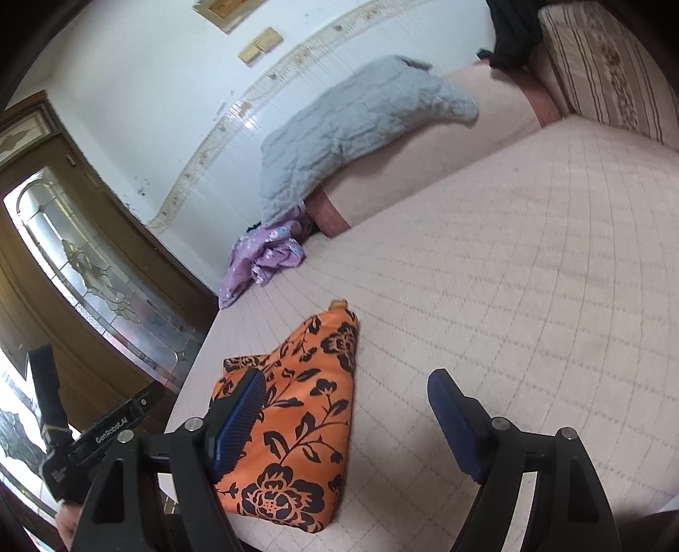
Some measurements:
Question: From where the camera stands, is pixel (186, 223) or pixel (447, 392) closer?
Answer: pixel (447, 392)

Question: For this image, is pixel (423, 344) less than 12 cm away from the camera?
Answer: no

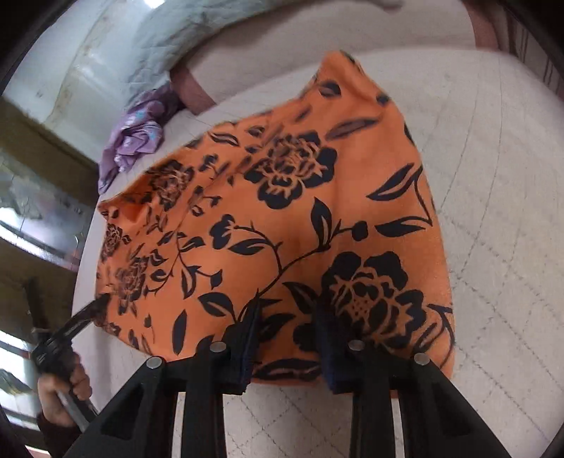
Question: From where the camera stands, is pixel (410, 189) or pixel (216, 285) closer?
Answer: pixel (410, 189)

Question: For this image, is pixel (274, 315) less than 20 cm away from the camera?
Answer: yes

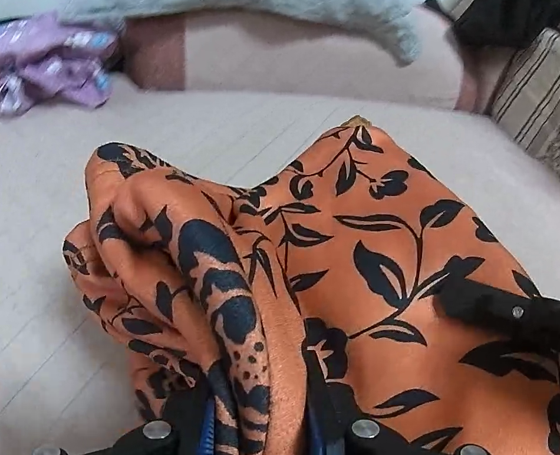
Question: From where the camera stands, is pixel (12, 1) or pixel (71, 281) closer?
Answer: pixel (71, 281)

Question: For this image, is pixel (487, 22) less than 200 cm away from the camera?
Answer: yes

